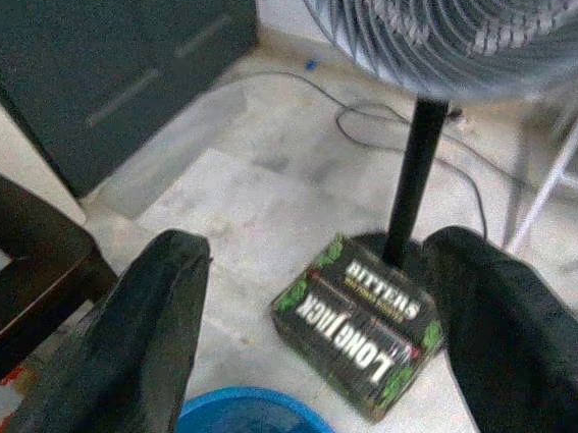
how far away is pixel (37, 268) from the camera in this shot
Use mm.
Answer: 397 mm.
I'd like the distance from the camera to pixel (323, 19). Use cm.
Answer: 31.7 cm, roughly.
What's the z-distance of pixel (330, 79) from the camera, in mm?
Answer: About 1207 mm from the camera.
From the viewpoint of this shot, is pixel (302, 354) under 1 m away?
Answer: Yes
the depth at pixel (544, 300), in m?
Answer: About 0.065 m.
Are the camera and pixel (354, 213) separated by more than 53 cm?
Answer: Yes
